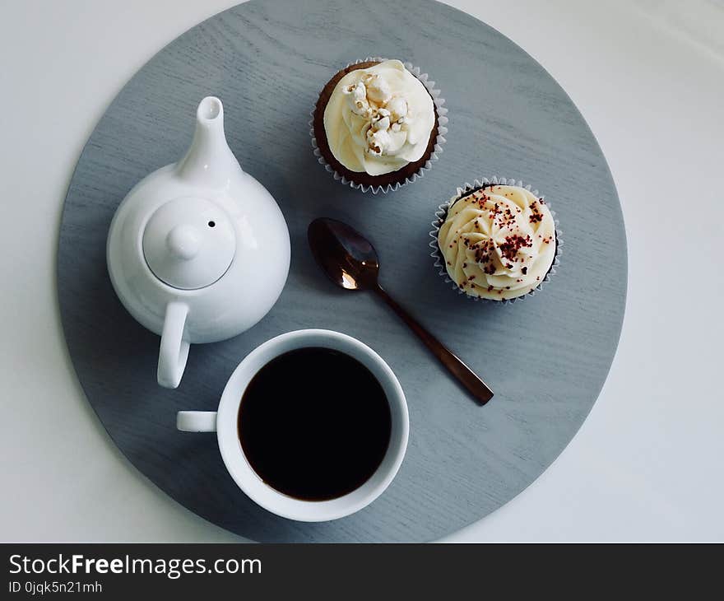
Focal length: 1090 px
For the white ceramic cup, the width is 3.9 in.
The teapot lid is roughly 1.8 in across.
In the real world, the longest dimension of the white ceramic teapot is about 5.6 in.
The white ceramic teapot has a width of 3.5 in.
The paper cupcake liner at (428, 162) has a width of 2.9 in.
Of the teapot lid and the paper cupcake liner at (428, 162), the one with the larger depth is the paper cupcake liner.
